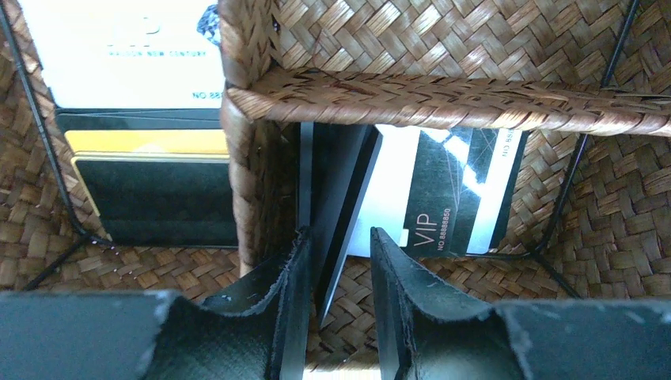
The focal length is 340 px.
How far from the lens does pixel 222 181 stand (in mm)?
174

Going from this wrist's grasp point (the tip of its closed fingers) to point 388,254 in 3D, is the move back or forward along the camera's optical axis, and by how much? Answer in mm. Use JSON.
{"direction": "back", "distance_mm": 42}

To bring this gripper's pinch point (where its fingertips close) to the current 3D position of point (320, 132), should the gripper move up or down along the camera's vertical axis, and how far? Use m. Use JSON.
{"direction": "up", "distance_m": 0.045}

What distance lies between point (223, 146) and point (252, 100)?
0.089m

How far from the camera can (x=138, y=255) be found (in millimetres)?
187

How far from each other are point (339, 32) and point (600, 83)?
121 mm

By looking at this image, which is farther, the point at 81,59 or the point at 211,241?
the point at 211,241

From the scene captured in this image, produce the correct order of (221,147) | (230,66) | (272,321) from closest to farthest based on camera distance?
(272,321) → (230,66) → (221,147)

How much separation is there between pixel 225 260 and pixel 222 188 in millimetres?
43

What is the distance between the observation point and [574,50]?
148 mm

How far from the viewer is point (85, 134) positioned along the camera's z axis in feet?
0.528

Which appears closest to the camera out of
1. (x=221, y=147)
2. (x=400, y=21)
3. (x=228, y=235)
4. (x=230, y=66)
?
(x=230, y=66)

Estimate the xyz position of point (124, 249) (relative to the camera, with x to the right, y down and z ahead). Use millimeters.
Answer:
(-120, 33, 188)

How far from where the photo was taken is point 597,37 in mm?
146

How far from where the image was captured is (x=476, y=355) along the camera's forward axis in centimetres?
4.2

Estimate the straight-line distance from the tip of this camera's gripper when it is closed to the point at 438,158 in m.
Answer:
0.064

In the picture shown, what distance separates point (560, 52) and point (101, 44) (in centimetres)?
19.8

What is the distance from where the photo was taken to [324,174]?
154 mm

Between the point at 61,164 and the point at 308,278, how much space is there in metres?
0.142

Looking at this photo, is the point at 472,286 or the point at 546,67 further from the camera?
the point at 472,286

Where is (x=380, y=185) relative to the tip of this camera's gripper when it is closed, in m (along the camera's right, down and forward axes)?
(0.021, -0.022, 0.028)

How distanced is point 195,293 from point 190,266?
18mm

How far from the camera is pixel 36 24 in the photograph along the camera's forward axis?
0.140m

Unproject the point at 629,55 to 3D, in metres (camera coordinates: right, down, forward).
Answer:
(0.126, -0.058, 0.147)

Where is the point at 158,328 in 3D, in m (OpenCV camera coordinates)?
(-0.017, 0.013, 0.031)

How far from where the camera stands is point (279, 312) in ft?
0.237
